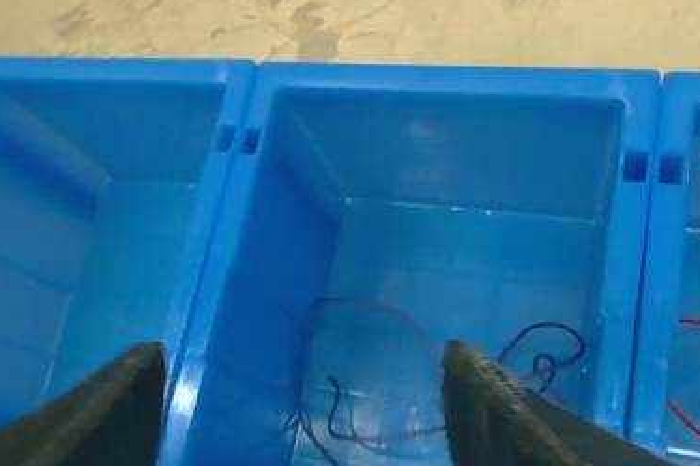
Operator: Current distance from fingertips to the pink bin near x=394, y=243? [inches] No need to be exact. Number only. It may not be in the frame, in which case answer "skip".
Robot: skip
